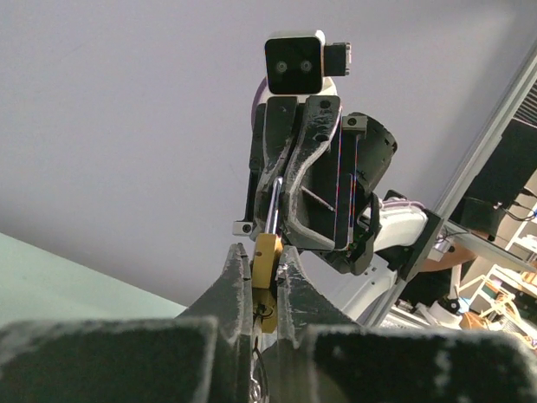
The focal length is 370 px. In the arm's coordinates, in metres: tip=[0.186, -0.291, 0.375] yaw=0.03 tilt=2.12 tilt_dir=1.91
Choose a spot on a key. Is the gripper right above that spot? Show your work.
Key: at (273, 204)
Spot straight below the gripper: below the image
Offset right in the image ≈ -0.006 m
Offset up in the image ≈ 0.020 m
Image right, in the arm's axes = (cos(yaw), sin(yaw)) = (cos(0.03), sin(0.03)) = (1.000, 0.030)
Image up, in the arm's axes = (-sin(yaw), cos(yaw)) = (-0.030, 1.000)
Move = offset right × image right + offset up × image up = -0.006 × (1.000, 0.030) + 0.020 × (-0.030, 1.000) = (-0.007, 0.020) m
Target = tip + move = (0.186, -0.291) + (-0.007, 0.020) = (0.179, -0.271) m
Distance to move = √((-0.007)² + 0.020²) = 0.021 m
Lined up (within 0.02 m)? 0.021 ≥ 0.02, so no
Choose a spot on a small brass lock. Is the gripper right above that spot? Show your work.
Small brass lock: at (266, 264)
Spot straight below the gripper: below the image
Offset right in the image ≈ -0.004 m
Offset up in the image ≈ -0.028 m, after correcting for the viewing angle (in raw pixels, the point is above the landing spot)
Image right, in the arm's axes = (cos(yaw), sin(yaw)) = (cos(0.03), sin(0.03)) = (1.000, 0.030)
Image up, in the arm's axes = (-sin(yaw), cos(yaw)) = (-0.030, 1.000)
Move = offset right × image right + offset up × image up = -0.004 × (1.000, 0.030) + (-0.028) × (-0.030, 1.000) = (-0.003, -0.028) m
Target = tip + move = (0.186, -0.291) + (-0.003, -0.028) = (0.183, -0.319) m
Distance to move = √((-0.003)² + (-0.028)²) = 0.028 m
Lined up (within 0.02 m)? 0.028 ≥ 0.02, so no
